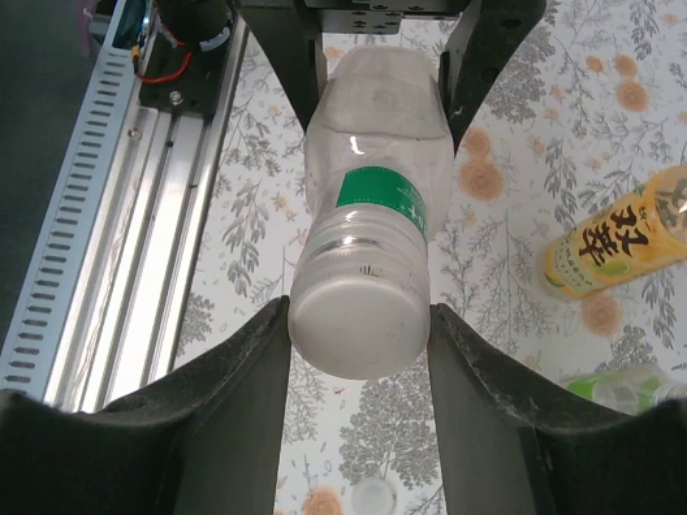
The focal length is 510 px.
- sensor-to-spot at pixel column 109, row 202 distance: 46.1 centimeters.
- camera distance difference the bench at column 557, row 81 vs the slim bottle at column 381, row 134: 36.0 centimeters.
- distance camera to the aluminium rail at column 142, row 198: 46.5 centimeters.
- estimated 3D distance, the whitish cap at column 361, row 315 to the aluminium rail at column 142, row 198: 38.5 centimeters.
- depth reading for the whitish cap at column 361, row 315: 13.4 centimeters.
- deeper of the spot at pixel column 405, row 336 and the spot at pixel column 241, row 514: The spot at pixel column 405, row 336.
